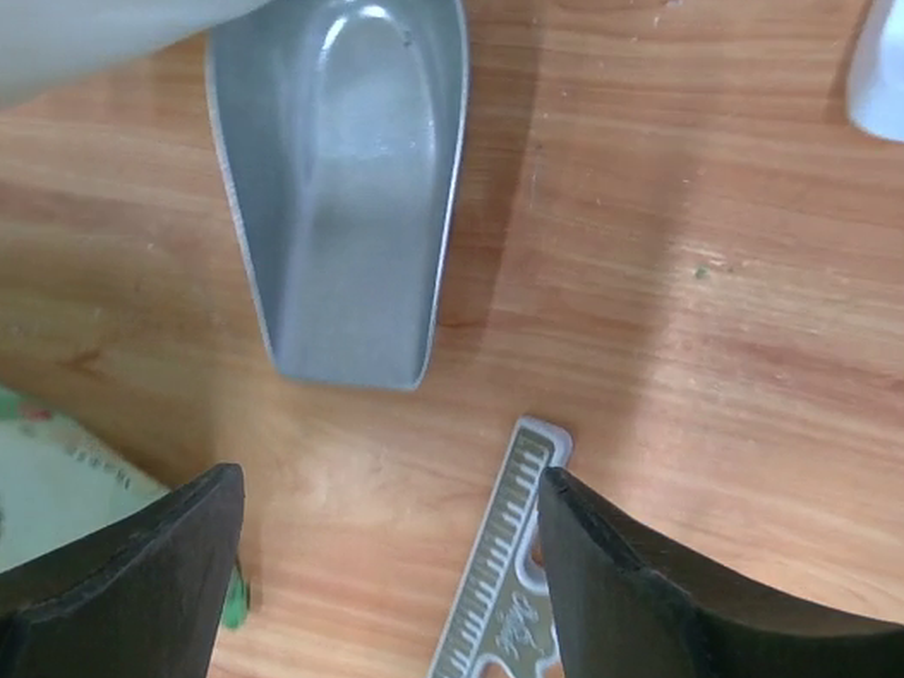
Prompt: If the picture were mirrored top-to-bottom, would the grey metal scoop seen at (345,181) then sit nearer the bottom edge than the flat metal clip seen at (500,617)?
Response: yes

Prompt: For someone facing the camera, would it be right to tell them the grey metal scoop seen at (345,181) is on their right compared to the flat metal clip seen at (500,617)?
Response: yes

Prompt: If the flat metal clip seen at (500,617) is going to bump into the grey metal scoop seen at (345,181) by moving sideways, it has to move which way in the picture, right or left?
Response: left

